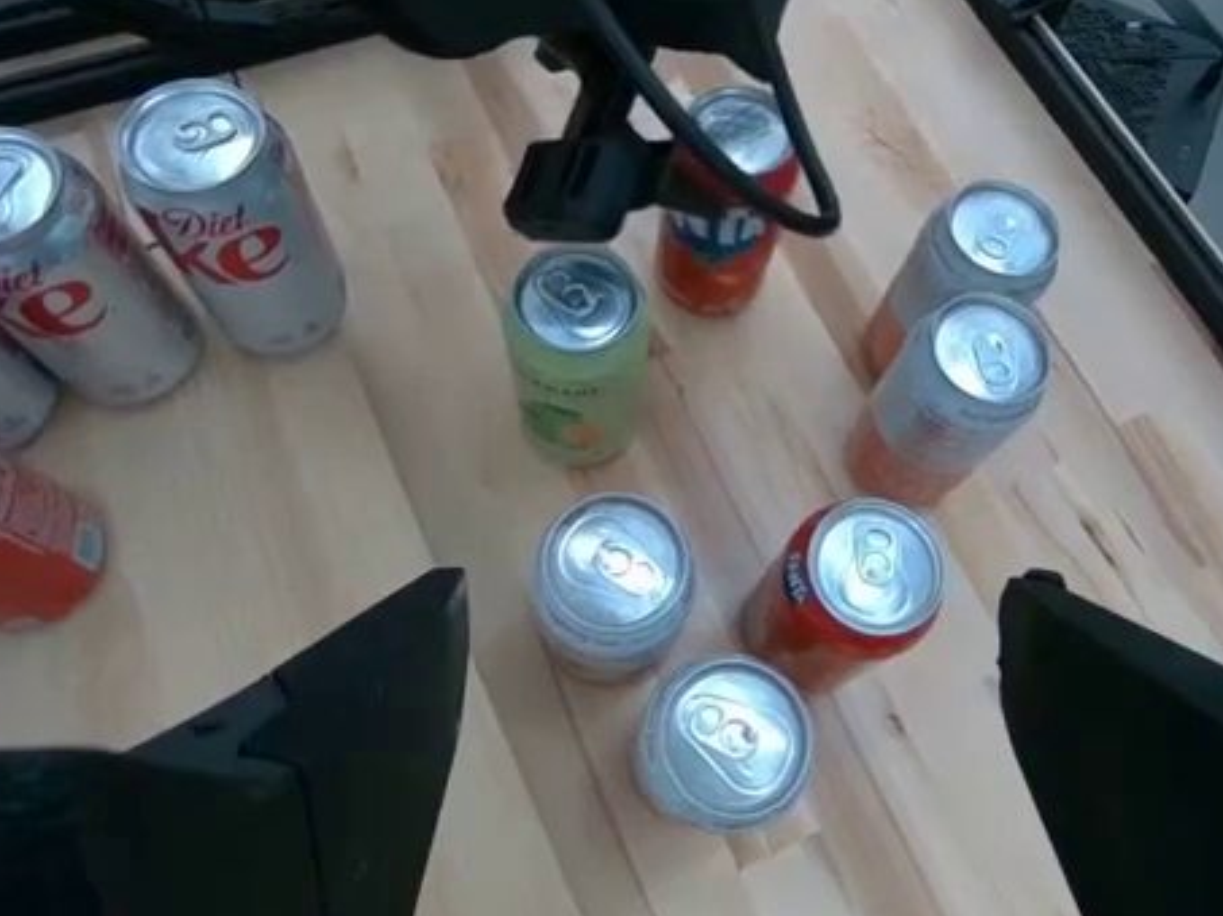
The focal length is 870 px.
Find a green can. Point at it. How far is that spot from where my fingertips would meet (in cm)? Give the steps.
Where the fingertips would meet: pixel (746, 611), depth ~ 10.9 cm
Green can: pixel (576, 358), depth ~ 37.1 cm
Ahead = object depth - fingertip depth = 37.1 - 10.9 = 26.2 cm
Right of the fingertips ~ -4.7 cm
Down from the fingertips ~ -6.3 cm
Total distance = sqrt(ahead**2 + right**2 + down**2) = sqrt(26.2**2 + (-4.7)**2 + (-6.3)**2) = 27.4 cm
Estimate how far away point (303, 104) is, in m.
0.55
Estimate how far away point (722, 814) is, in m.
0.30
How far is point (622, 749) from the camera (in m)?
0.42
